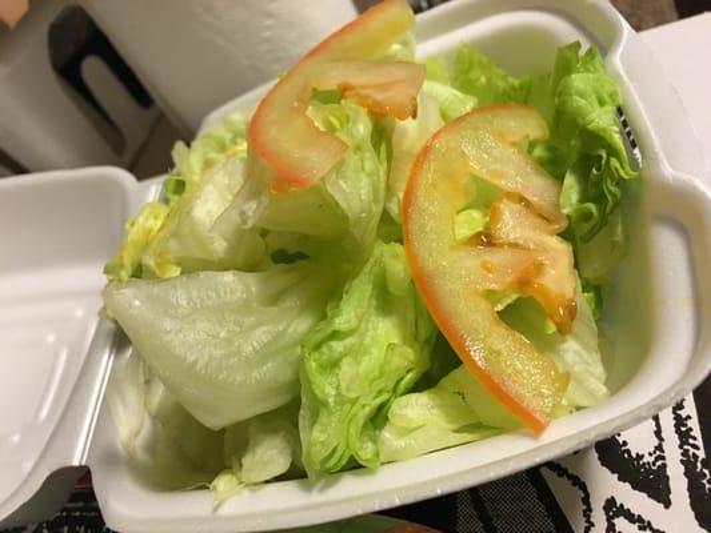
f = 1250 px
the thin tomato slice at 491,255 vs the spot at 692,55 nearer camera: the thin tomato slice at 491,255
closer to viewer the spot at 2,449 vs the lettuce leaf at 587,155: the lettuce leaf at 587,155
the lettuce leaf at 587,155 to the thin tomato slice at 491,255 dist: 34 millimeters
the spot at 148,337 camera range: 257 millimeters
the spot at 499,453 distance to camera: 244 millimeters
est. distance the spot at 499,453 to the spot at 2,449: 161 millimeters
